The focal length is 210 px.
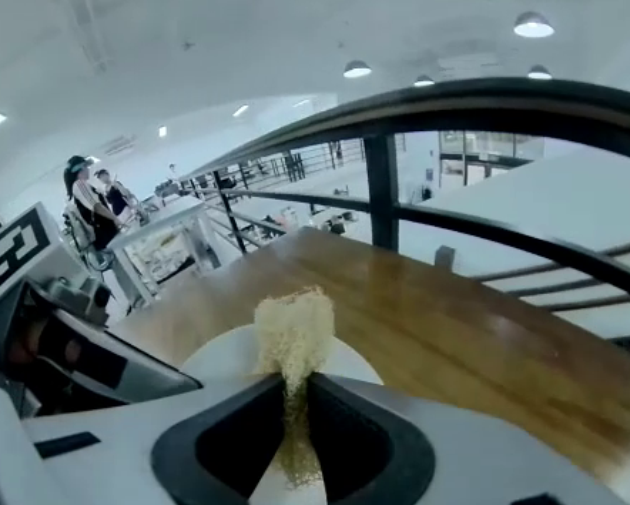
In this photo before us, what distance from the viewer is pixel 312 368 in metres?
0.098

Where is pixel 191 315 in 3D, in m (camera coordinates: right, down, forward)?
(-0.227, 0.116, 0.348)

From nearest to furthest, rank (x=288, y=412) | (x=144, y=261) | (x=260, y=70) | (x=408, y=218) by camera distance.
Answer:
(x=288, y=412) < (x=408, y=218) < (x=144, y=261) < (x=260, y=70)

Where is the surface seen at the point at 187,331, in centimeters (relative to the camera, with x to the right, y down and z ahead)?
(-21.5, 13.3, 31.2)

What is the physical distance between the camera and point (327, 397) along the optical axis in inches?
3.29

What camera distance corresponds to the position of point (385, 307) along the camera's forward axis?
0.295m

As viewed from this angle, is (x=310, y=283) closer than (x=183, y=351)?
No

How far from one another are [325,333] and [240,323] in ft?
0.826

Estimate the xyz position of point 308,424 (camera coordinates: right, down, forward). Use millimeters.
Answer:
(-2, 90, 94)

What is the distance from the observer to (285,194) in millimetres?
818

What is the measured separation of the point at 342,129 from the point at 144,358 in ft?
1.699

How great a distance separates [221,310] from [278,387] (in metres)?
0.302

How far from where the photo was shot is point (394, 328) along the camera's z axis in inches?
10.27

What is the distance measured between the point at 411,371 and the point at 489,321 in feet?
0.436

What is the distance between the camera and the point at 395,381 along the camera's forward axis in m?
0.201

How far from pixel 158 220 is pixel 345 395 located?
1770mm

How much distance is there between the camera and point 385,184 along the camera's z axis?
1.488 ft

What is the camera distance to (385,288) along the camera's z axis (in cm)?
32.9

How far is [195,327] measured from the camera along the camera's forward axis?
0.319 meters

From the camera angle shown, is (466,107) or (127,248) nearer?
(466,107)

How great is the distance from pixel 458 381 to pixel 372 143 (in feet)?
1.434

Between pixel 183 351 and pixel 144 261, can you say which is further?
pixel 144 261

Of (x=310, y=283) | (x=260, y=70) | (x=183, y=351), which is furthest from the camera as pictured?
(x=260, y=70)
